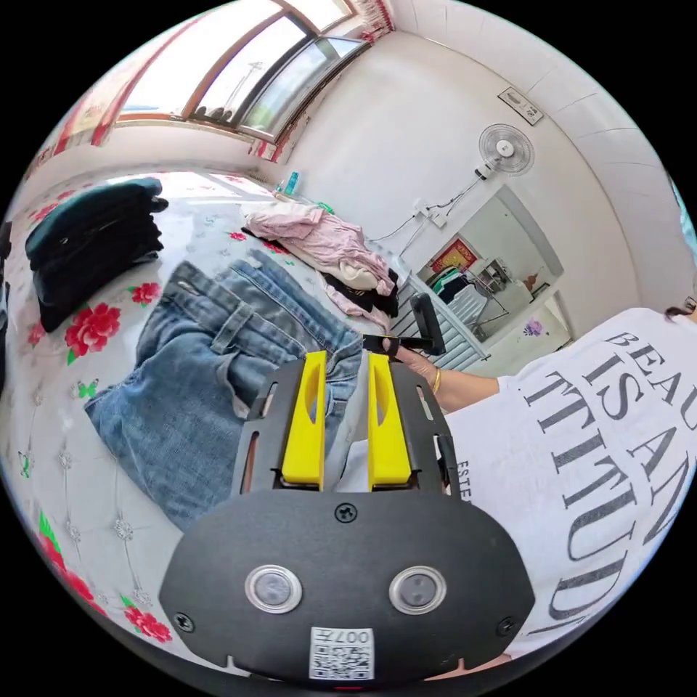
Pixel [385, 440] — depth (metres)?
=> Roughly 0.073 m.
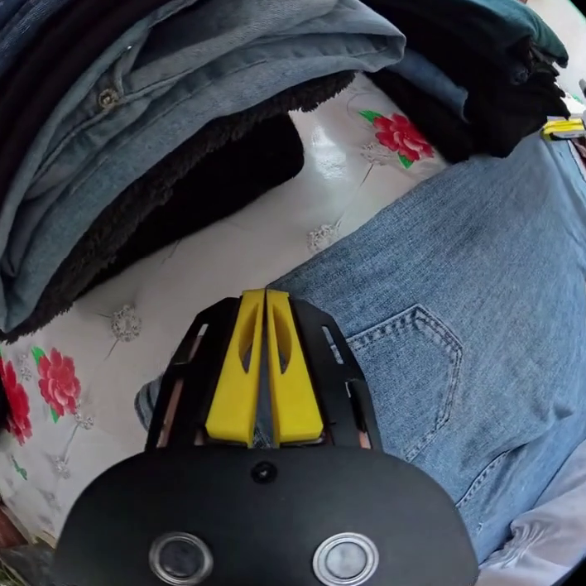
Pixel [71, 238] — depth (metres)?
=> Roughly 0.092 m.
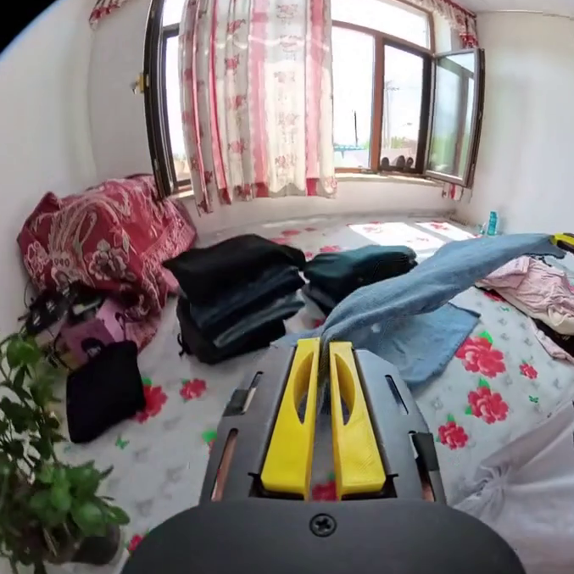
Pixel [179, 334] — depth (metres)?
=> Roughly 0.999 m.
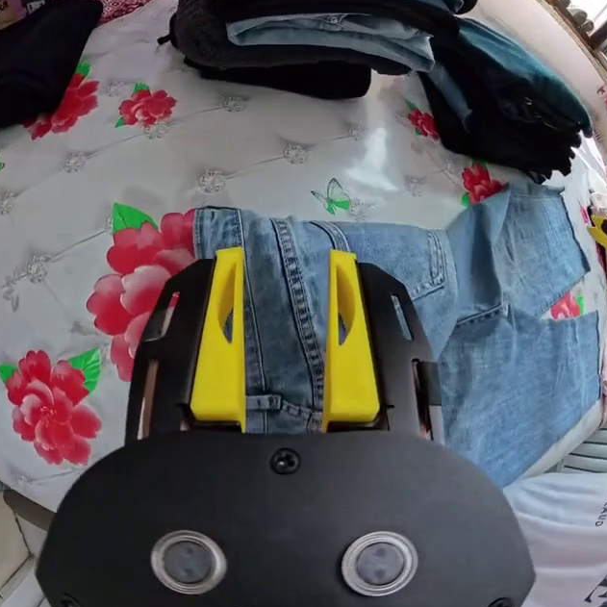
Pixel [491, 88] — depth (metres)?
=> Roughly 0.334 m.
